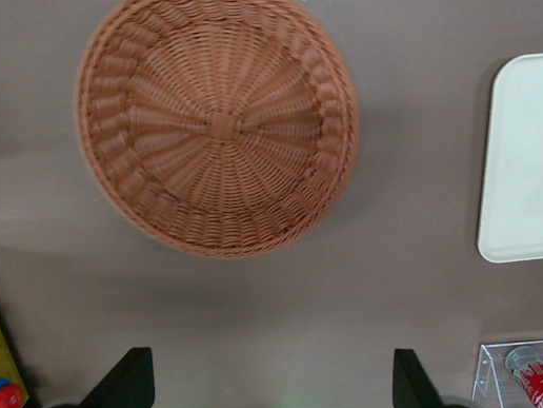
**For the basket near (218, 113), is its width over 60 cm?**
No.

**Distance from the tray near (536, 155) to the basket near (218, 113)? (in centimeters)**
39.0 cm.

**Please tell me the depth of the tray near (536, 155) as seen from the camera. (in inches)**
19.9 in.

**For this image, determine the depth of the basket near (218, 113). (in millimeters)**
460 mm.

